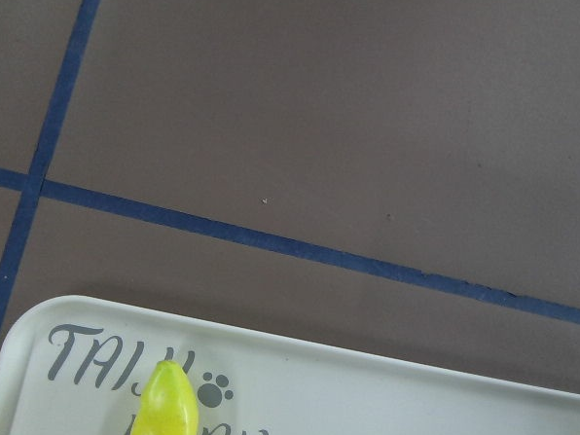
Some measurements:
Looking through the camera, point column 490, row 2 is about 31.3cm away.
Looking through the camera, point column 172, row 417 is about 22.2cm away.
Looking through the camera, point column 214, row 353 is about 25.6cm away.
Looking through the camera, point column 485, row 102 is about 30.4cm away.
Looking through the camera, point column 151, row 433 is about 21.9cm away.
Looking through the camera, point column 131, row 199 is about 26.0cm away.
